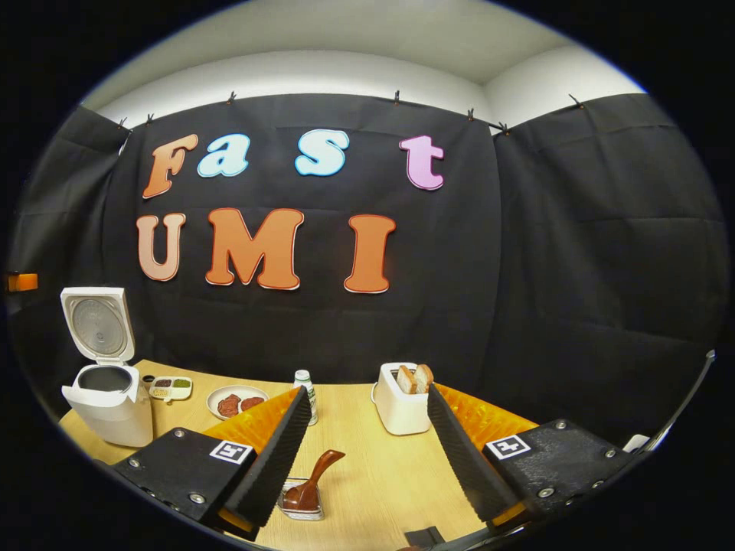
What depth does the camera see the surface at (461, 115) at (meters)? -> It's roughly 0.843 meters from the lens.
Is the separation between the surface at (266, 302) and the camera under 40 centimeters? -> No.
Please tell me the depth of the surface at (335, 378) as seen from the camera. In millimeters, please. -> That's 870 millimeters.
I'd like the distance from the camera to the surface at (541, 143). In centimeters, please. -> That's 63.7 centimeters.
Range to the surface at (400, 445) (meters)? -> Estimated at 0.453 meters.
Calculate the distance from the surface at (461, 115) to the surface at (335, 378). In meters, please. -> Looks like 1.457 meters.
